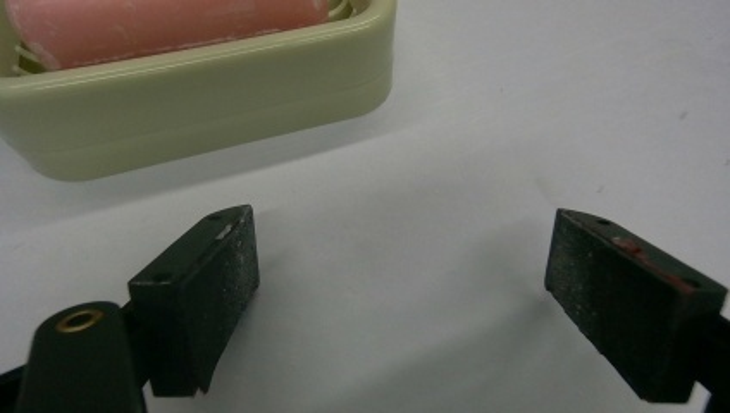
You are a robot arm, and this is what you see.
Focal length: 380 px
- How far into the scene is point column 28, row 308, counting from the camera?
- Point column 28, row 308 sits about 3.8 inches away.
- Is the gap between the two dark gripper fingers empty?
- Yes, there is nothing held between the two fingers.
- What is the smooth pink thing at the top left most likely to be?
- Soap
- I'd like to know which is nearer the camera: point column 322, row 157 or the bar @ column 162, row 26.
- The bar @ column 162, row 26 is closer to the camera.
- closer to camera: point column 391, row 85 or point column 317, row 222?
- Point column 317, row 222, I think.
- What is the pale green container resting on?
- A white surface
